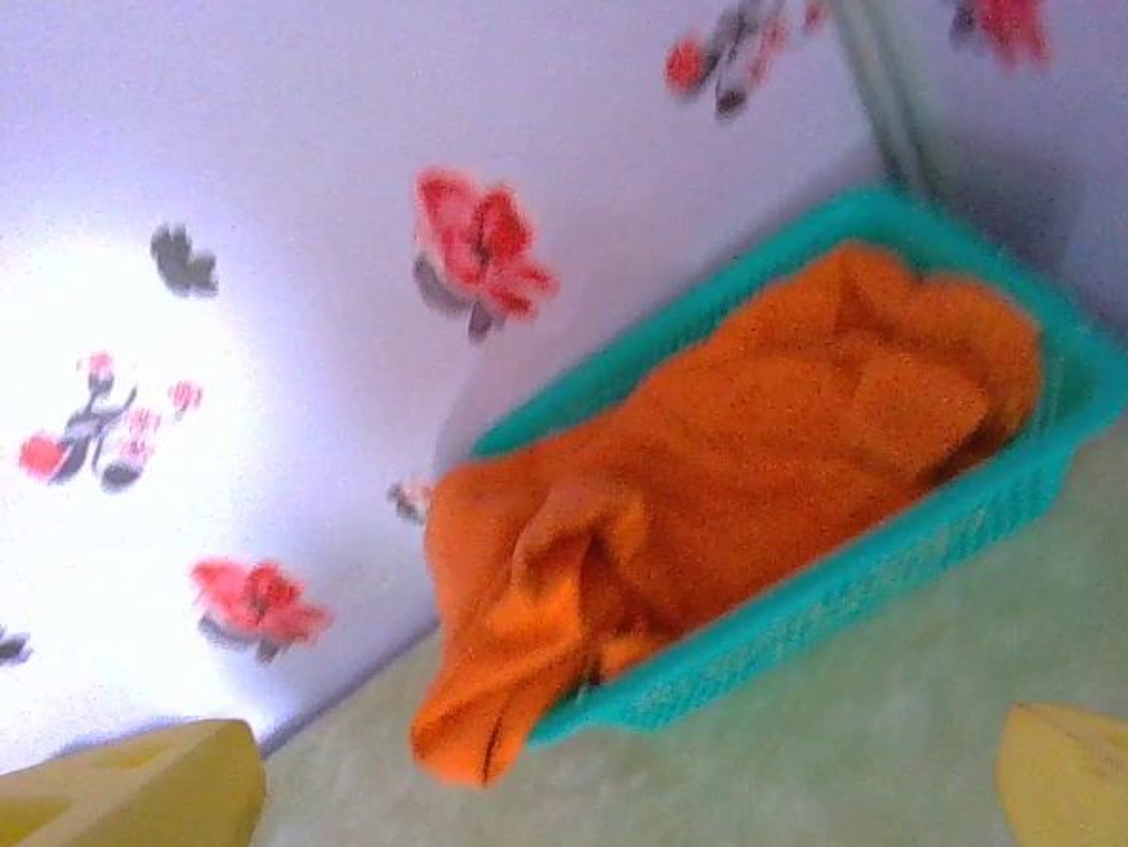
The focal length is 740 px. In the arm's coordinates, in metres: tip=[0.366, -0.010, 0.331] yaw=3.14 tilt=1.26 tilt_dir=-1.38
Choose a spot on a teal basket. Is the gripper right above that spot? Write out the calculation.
Teal basket: at (1012, 490)
Spot straight below the gripper: below the image
Offset right in the image ≈ 0.068 m
Offset up in the image ≈ 0.195 m
Image right, in the arm's axes = (cos(yaw), sin(yaw)) = (cos(3.14), sin(3.14)) = (-1.000, 0.002)
Image up, in the arm's axes = (-sin(yaw), cos(yaw)) = (-0.002, -1.000)
Move = offset right · image right + offset up · image up = 0.068 · (-1.000, 0.002) + 0.195 · (-0.002, -1.000) = (-0.068, -0.195) m
New position = tip + move = (0.366, -0.010) + (-0.068, -0.195) = (0.298, -0.205) m
Distance to move = √((-0.068)² + (-0.195)²) = 0.207 m
Lined up (within 0.02 m)? 0.207 ≥ 0.02, so no
